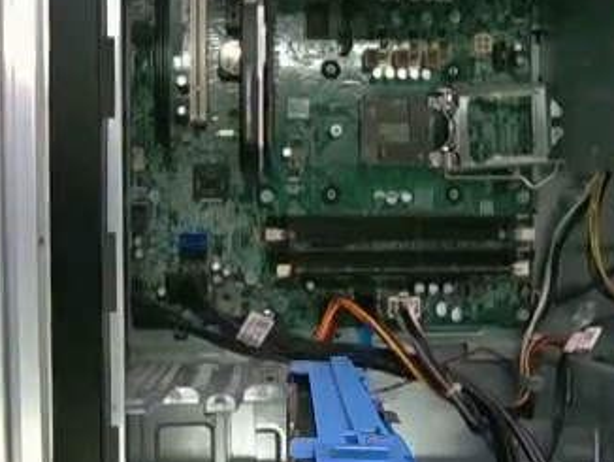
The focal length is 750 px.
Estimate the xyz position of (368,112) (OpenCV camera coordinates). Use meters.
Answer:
(0.037, -0.071, 0.455)

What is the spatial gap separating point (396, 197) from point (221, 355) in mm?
142

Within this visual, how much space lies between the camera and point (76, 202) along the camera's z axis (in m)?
0.287

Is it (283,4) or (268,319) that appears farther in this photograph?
(283,4)

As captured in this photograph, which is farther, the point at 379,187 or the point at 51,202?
the point at 379,187

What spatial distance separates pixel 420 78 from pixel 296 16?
0.275ft

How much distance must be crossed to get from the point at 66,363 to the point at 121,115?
0.324ft

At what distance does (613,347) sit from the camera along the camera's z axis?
43.9cm

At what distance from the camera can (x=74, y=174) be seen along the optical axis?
0.942 ft

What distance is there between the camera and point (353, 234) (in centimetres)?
44.6

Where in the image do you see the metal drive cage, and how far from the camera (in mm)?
[194, 451], 456 mm

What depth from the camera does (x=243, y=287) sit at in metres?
0.445

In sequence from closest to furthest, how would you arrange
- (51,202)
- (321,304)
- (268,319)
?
1. (51,202)
2. (268,319)
3. (321,304)

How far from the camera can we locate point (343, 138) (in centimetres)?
45.5

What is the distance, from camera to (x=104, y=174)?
290 mm

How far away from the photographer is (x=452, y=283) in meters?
0.450

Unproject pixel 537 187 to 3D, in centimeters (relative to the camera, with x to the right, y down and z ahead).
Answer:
(14.4, -2.7, 47.0)

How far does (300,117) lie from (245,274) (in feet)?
0.326
